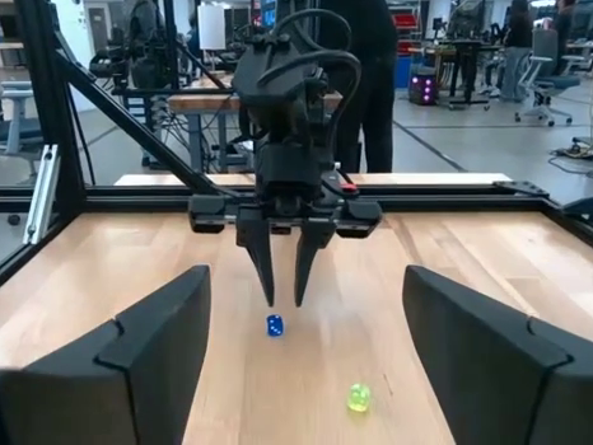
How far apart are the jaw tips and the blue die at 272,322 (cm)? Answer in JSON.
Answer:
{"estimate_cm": 27.9}
